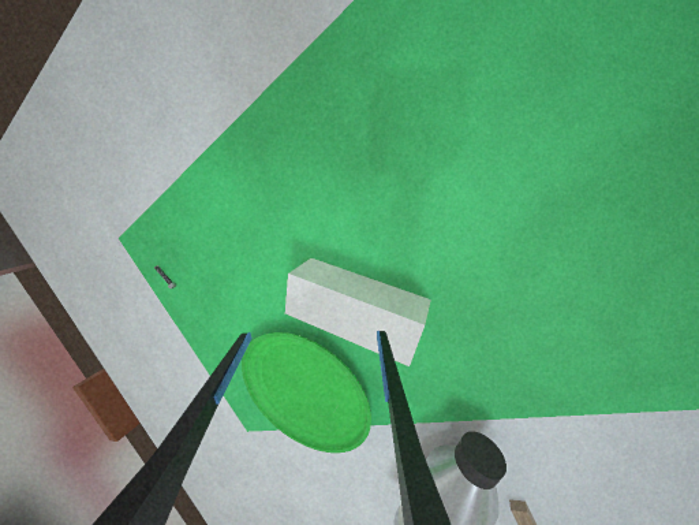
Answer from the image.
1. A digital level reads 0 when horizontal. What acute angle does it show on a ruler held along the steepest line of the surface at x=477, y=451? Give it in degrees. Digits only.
90
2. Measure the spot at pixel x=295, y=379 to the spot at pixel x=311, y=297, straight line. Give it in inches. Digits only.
5.1
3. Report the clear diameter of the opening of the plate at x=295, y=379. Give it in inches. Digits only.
5.4
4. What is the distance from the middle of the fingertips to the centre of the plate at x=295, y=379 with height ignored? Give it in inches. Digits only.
5.7
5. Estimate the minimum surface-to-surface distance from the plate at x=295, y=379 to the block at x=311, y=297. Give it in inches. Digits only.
1.4
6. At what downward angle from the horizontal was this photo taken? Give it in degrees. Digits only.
59
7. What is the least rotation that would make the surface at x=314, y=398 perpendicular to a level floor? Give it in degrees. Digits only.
90
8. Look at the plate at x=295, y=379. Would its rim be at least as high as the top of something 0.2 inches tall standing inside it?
Yes.
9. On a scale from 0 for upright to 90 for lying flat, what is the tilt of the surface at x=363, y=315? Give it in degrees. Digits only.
90
